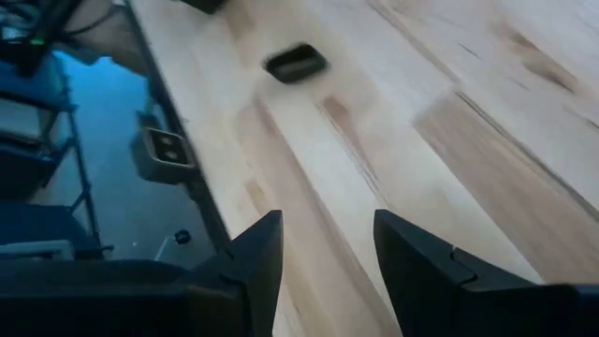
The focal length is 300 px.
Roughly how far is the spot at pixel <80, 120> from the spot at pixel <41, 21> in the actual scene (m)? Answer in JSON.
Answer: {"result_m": 2.003}
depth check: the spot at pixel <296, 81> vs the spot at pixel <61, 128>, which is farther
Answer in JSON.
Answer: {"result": "spot at pixel <61, 128>"}
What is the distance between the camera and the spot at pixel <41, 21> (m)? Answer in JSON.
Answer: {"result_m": 0.551}
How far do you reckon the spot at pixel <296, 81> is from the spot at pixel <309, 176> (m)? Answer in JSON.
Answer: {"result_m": 0.090}
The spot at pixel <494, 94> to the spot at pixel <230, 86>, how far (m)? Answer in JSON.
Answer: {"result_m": 0.238}
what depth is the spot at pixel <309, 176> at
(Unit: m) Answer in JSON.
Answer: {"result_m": 0.253}
